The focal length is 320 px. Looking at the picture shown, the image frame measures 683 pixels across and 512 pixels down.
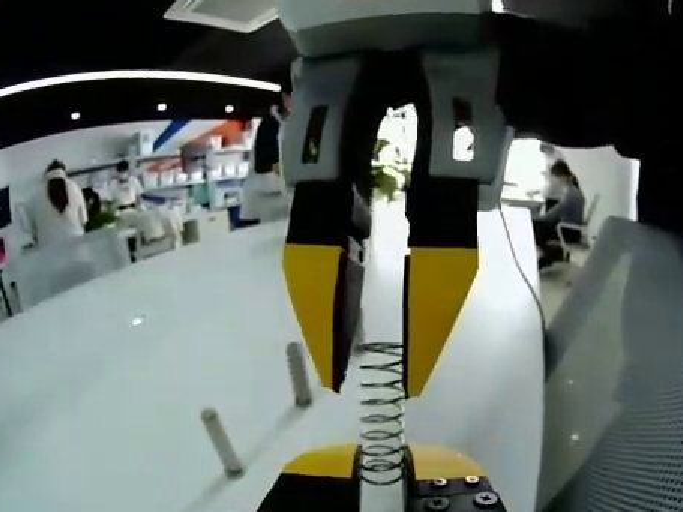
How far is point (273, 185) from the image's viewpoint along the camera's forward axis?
5.083 feet

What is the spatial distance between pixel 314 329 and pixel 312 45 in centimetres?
10.9

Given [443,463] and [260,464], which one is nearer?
[443,463]

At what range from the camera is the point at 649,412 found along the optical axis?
100 millimetres

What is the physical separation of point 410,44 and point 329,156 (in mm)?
57

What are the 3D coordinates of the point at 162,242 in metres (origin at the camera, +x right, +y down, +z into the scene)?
(-1.733, -0.174, 2.728)

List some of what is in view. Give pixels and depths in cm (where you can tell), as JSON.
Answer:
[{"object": "spring", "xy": [385, 407]}, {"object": "metal pin", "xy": [302, 373], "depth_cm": 24.5}]

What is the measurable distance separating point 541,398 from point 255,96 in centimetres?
571.3

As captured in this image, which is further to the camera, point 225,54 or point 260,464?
point 225,54

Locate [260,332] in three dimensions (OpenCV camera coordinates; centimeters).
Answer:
(-10.8, 9.7, 39.7)

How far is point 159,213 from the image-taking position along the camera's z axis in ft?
8.842

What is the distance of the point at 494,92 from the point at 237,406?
0.291 meters

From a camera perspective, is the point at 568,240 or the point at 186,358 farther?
the point at 568,240

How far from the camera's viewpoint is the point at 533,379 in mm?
240

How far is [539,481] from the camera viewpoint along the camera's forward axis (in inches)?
5.53

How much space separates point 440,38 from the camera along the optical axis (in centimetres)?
9.6

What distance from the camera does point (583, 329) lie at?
0.243 metres

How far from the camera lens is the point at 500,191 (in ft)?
0.300
